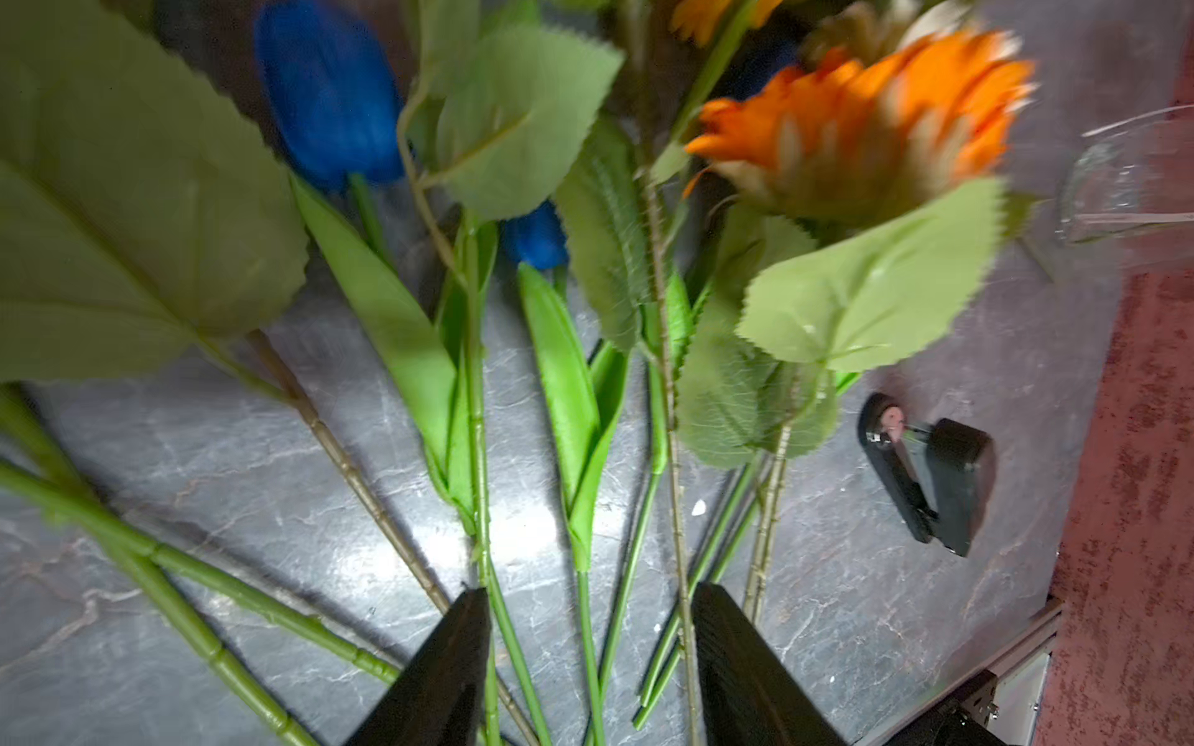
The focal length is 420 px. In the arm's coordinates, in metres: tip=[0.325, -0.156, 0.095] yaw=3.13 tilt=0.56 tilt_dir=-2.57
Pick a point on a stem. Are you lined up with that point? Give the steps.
Stem: pixel (582, 576)
Going straight down, the gripper lands at: (496, 473)
Gap right in the image ≈ 0.033 m
Gap up in the image ≈ -0.048 m
Image right, in the arm's axes = (cos(yaw), sin(yaw)) = (cos(3.13), sin(3.13)) = (-1.000, 0.012)
Image up, in the arm's axes = (-sin(yaw), cos(yaw)) = (-0.012, -1.000)
Move = gap right · image right + gap up · image up = 0.033 · (-1.000, 0.012) + (-0.048) · (-0.012, -1.000) = (-0.032, 0.048) m
Target = tip + move = (0.325, -0.156) + (-0.032, 0.048) = (0.293, -0.108) m
Length of the move = √((-0.032)² + 0.048²) = 0.058 m
Lined up (within 0.02 m)? 0.058 ≥ 0.02, so no
